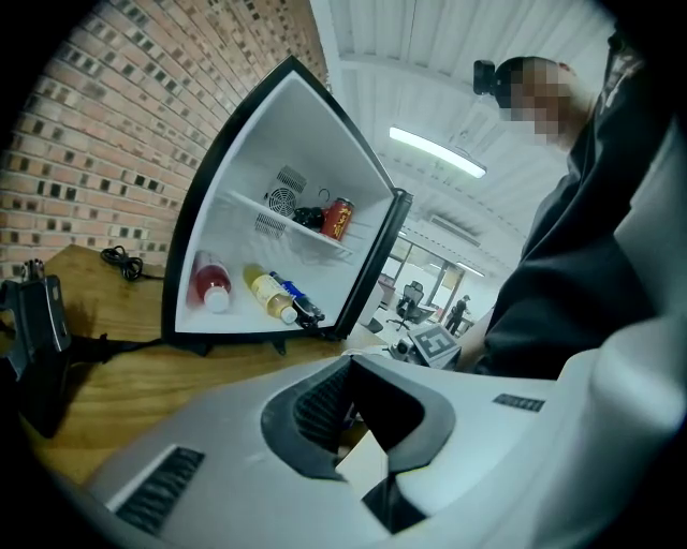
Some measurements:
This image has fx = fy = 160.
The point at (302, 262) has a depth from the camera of 553 millimetres.
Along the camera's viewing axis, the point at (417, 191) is 3145 millimetres out.
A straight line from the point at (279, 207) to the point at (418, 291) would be 3804 millimetres long.
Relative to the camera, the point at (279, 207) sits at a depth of 428 millimetres.
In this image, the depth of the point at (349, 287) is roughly 497 millimetres.
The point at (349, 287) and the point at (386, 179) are 337 millimetres apart.
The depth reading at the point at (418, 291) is 3668 millimetres.
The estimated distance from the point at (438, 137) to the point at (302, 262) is 2555 millimetres.
